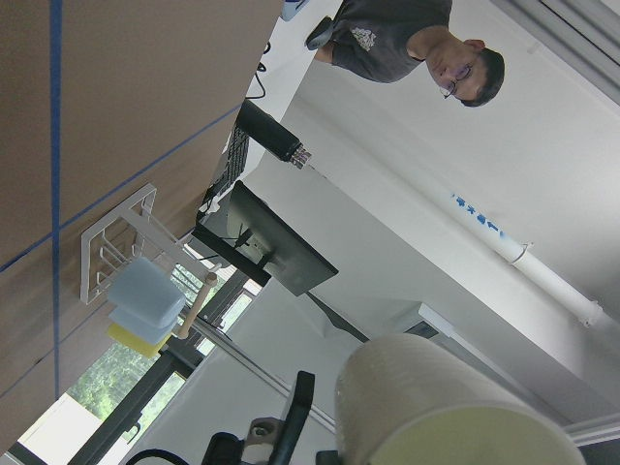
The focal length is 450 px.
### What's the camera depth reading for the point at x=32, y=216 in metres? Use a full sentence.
From the lens, the point at x=32, y=216 is about 0.467 metres away.

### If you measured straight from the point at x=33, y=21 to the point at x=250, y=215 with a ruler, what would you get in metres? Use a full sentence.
From the point at x=33, y=21 to the point at x=250, y=215 it is 0.828 metres.

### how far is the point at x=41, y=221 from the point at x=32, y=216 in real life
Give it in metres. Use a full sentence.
The vector from the point at x=32, y=216 to the point at x=41, y=221 has a length of 0.022 metres.

